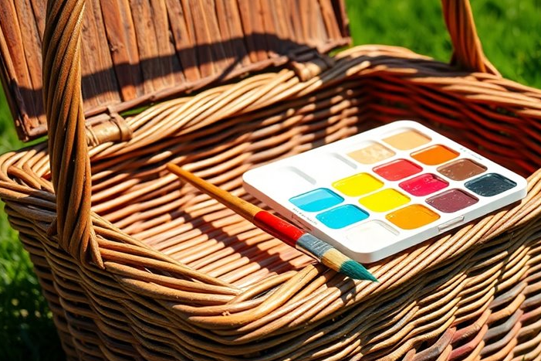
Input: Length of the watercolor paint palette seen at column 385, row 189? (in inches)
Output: I'd say 7.7 in.
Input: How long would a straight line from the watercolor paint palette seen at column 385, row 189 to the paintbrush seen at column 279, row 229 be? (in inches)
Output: ~4.7 in
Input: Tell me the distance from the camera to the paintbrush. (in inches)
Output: The depth is 33.5 in.
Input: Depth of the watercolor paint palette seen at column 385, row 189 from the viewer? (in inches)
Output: 37.2 in.
